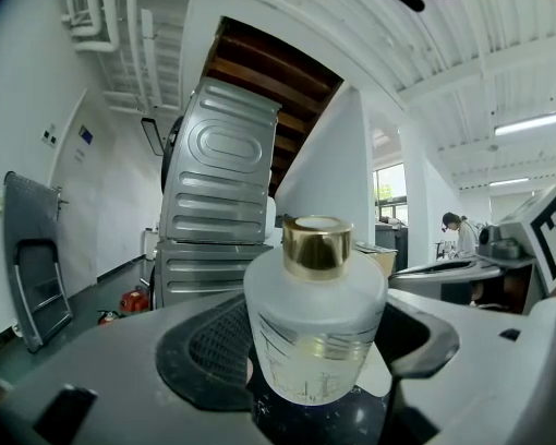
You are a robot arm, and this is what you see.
Input: By how much does the camera's distance to the spot at pixel (411, 73) exceed its distance to the spot at pixel (230, 232)? Tell me briefly.
Output: The spot at pixel (411, 73) is farther by 21.2 cm.
Input: Need depth of the spot at pixel (292, 134) from the camera. Tell me briefly.
Output: Approximately 176.2 cm.
Input: Need the closer of the spot at pixel (360, 110) and the spot at pixel (215, 124) to the camera. Tell me briefly.
Output: The spot at pixel (215, 124) is nearer.
Input: What distance separates the spot at pixel (362, 106) from the camera? Tell me briefly.
Output: Approximately 117.2 cm.
Input: Along the viewing direction, how far away is the spot at pixel (295, 135)? Tell me briefly.
Output: The depth is 177.6 cm.
